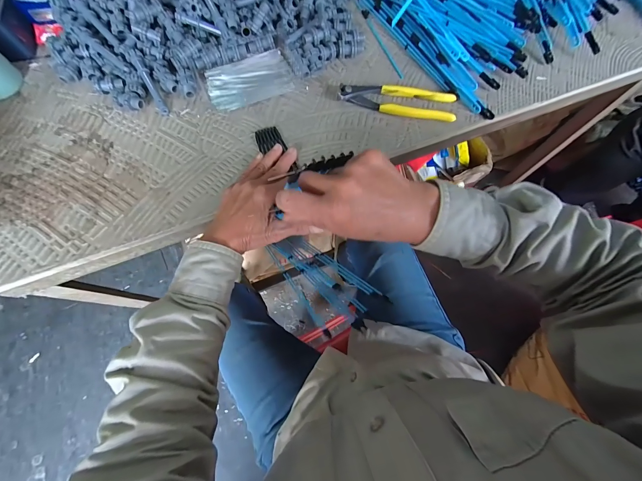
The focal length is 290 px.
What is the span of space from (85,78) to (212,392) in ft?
1.516

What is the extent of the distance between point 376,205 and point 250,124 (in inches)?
10.19

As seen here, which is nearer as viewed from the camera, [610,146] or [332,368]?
[332,368]

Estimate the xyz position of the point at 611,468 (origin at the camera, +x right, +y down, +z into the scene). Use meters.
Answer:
(0.146, 0.114, 0.143)

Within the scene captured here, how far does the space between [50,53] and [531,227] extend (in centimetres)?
65.3

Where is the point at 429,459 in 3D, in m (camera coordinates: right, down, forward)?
(0.066, 0.132, 0.173)

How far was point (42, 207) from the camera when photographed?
0.356 meters

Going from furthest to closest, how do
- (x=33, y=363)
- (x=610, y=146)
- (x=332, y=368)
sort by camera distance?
(x=33, y=363)
(x=610, y=146)
(x=332, y=368)

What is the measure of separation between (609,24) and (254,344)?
78.2 centimetres

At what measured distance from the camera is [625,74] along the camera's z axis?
430 mm

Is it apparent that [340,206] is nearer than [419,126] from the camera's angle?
Yes

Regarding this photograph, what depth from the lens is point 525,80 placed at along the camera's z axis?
0.431 meters

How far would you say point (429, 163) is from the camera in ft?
3.310

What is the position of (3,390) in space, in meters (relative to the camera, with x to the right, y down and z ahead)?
(-1.054, 0.497, 0.947)

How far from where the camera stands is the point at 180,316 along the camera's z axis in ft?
0.870

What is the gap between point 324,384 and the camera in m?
0.384

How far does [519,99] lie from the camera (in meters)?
0.421

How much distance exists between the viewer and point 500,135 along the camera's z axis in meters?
1.093

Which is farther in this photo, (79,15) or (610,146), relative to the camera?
(610,146)

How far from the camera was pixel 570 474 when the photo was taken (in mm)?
150

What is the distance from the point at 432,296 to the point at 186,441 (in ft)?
1.438

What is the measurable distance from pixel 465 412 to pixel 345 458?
0.298ft

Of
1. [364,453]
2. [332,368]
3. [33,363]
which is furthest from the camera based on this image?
[33,363]
